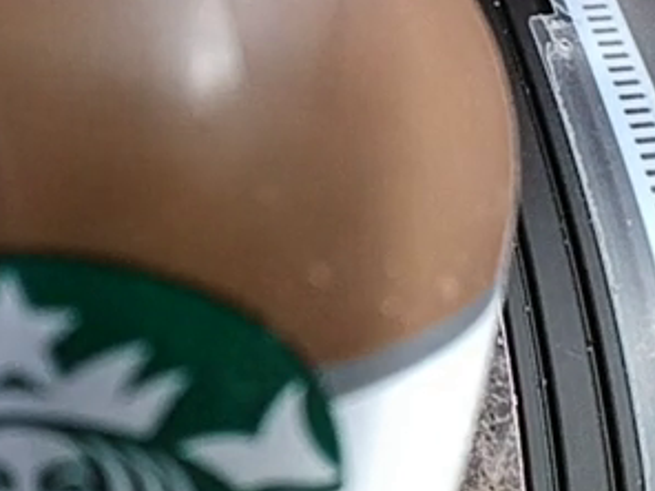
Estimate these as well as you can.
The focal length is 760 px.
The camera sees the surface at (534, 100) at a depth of 447 mm.
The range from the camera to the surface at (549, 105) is 445 mm.
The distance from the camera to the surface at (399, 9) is 55 mm.
